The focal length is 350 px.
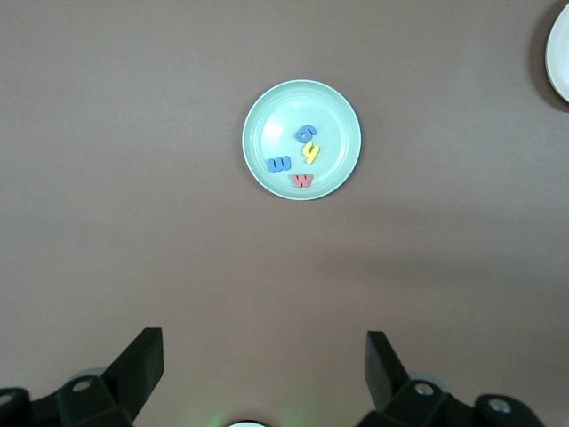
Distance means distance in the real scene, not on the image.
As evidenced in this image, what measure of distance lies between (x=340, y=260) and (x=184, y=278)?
298 millimetres

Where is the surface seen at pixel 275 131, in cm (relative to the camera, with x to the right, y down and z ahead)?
(-2.1, -14.9, 59.7)

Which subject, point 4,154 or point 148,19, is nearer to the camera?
point 148,19

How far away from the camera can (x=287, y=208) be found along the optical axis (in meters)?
0.63

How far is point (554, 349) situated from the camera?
0.66 meters

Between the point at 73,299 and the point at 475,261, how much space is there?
2.532 feet

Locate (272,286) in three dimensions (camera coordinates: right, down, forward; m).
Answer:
(-0.028, 0.132, 0.654)

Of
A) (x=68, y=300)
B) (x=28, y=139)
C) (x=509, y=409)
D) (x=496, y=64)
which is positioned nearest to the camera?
(x=509, y=409)

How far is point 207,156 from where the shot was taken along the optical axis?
0.61 metres

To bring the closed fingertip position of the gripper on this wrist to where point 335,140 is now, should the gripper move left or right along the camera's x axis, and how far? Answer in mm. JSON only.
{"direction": "right", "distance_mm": 94}

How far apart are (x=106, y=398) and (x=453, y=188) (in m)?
0.63

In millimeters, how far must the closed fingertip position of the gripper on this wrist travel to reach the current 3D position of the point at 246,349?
555

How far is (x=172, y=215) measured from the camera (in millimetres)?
634

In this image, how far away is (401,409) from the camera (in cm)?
9.5

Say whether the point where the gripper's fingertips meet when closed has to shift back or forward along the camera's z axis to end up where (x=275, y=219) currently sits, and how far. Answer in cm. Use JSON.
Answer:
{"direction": "forward", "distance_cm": 46.5}

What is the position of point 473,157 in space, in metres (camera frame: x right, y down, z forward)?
(0.327, -0.104, 0.601)

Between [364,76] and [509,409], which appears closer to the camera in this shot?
[509,409]

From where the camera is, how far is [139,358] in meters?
0.13

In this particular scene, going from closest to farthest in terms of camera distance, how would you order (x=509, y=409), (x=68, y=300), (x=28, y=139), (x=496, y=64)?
1. (x=509, y=409)
2. (x=496, y=64)
3. (x=28, y=139)
4. (x=68, y=300)

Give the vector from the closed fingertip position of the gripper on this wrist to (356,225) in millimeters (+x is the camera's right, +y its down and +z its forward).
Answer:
(137, -47, 463)

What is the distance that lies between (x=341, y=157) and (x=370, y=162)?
53 mm

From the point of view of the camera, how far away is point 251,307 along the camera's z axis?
66.2 centimetres

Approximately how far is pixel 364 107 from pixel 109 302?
600 mm

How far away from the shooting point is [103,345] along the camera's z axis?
685 mm

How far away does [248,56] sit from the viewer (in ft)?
1.91

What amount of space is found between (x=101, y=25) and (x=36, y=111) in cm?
19.1
